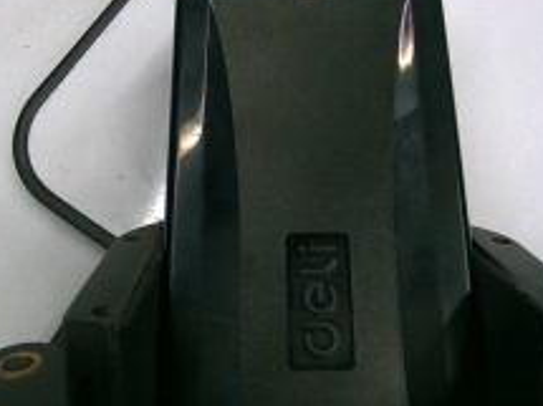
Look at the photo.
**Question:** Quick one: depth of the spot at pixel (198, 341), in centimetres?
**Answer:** 7.7 cm.

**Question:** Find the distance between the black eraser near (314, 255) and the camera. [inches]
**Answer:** 3.2 in.

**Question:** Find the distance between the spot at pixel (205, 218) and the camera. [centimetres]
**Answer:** 8.3 cm.

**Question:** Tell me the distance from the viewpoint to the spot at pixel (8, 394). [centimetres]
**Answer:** 5.5 cm.

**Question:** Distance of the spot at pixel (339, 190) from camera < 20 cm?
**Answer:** Yes.

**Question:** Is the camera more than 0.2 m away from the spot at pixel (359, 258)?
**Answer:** No.

